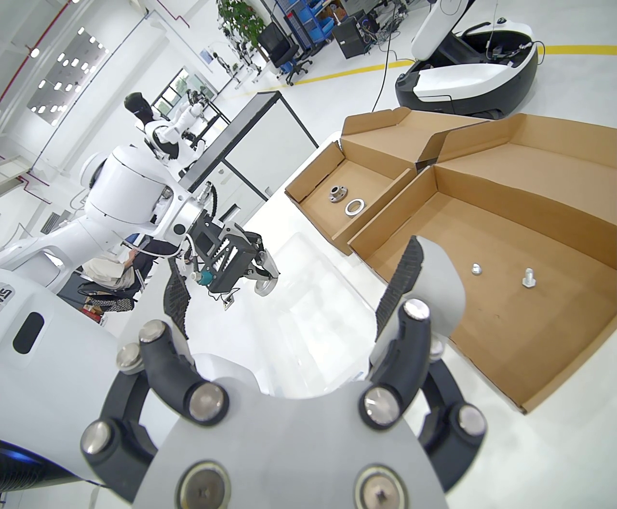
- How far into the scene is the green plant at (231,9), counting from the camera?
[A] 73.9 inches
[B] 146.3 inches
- [B] 146.3 inches
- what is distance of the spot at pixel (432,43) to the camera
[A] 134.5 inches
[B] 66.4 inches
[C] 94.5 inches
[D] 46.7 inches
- [D] 46.7 inches
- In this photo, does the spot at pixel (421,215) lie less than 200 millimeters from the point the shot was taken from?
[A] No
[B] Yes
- [A] No
